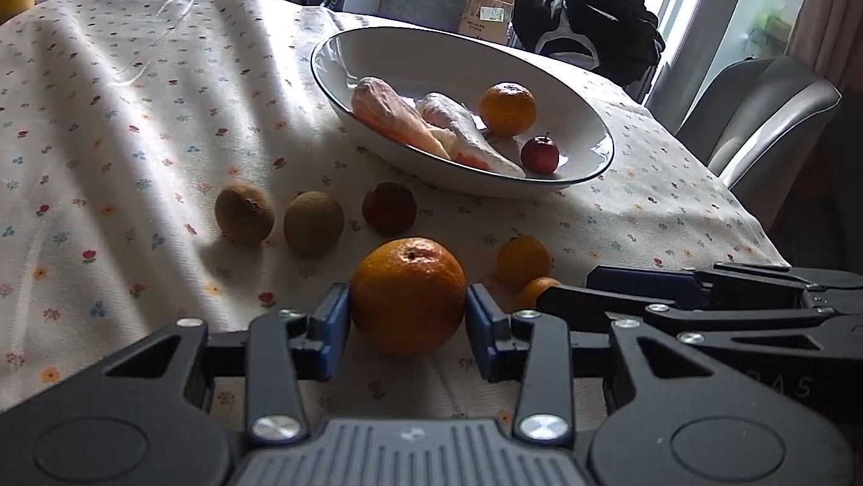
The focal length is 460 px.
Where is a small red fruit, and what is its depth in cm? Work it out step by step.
Pixel: (539, 154)
Edge pixels: (520, 155), (559, 155)
Apparent size = 559 - 520 = 39 px
Physical size ≈ 2.5 cm
Depth = focal length × physical size / apparent size = 460 × 2.5 / 39 = 29.5 cm
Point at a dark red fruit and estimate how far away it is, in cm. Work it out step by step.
Pixel: (390, 204)
Edge pixels: (362, 209), (416, 209)
Apparent size = 416 - 362 = 54 px
Physical size ≈ 2.6 cm
Depth = focal length × physical size / apparent size = 460 × 2.6 / 54 = 22.1 cm
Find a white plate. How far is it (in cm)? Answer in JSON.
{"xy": [417, 59], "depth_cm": 35.8}
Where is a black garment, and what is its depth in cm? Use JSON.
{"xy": [604, 4], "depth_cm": 110.1}
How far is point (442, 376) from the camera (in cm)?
16.5
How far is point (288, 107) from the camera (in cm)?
28.0
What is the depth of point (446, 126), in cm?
26.8
